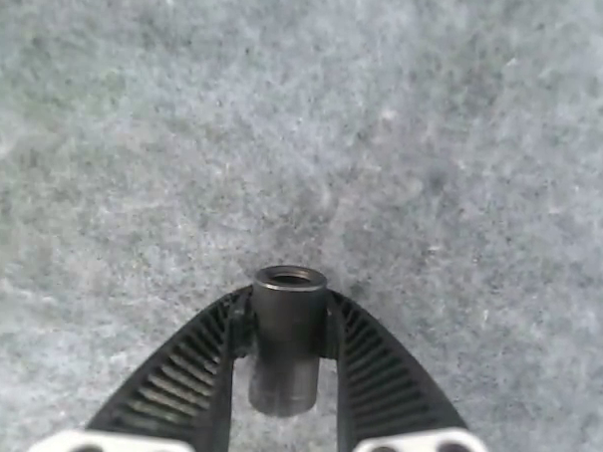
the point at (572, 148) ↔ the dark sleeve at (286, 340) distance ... 9 cm
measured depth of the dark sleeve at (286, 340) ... 11 cm
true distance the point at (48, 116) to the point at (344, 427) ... 11 cm
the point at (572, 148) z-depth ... 13 cm
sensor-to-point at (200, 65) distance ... 12 cm
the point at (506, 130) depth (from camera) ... 12 cm
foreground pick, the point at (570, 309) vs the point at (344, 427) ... The point at (344, 427)
